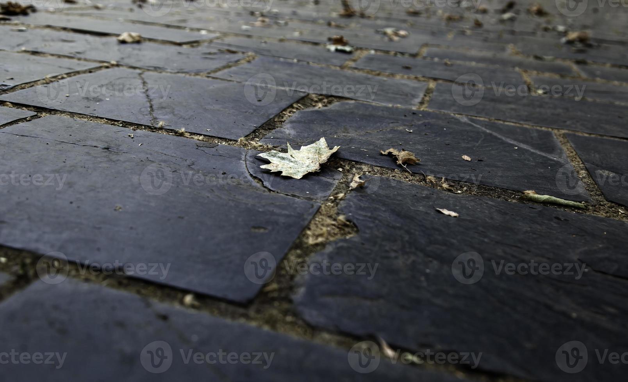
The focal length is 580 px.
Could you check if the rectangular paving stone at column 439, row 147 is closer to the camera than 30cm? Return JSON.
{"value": false}
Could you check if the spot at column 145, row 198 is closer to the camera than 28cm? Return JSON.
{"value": false}
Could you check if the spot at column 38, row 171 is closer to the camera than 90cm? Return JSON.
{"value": true}
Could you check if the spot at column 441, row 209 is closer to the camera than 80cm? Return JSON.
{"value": true}
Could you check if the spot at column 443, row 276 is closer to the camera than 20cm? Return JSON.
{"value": false}
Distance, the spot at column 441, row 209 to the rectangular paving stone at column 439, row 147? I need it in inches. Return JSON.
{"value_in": 6.2}
